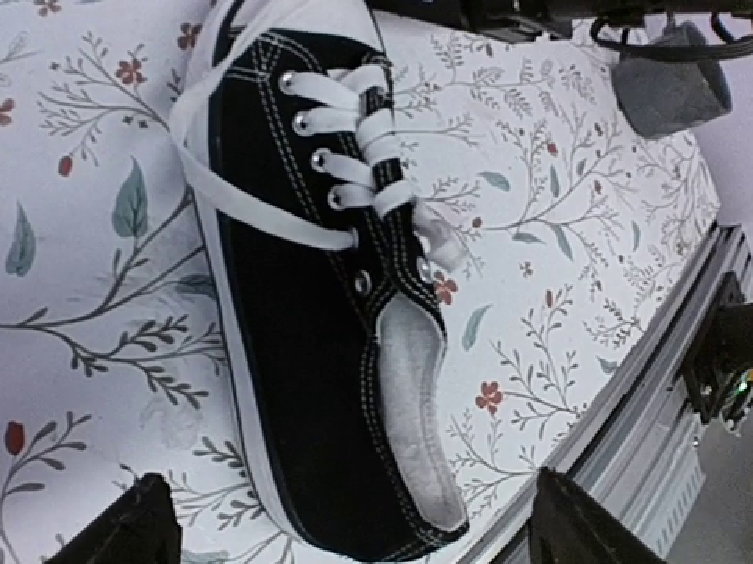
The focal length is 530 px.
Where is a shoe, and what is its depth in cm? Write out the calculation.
Pixel: (314, 222)
Opposite edges: (216, 286), (443, 234)
Span in the image = √((443 - 216)² + (286 - 234)²) = 233 px
Actual span ≈ 8.3 cm
Distance = focal length × actual span / span in the image = 530 × 8.3 / 233 = 18.9 cm
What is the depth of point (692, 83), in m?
0.367
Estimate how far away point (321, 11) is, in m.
0.206
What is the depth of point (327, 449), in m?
0.172
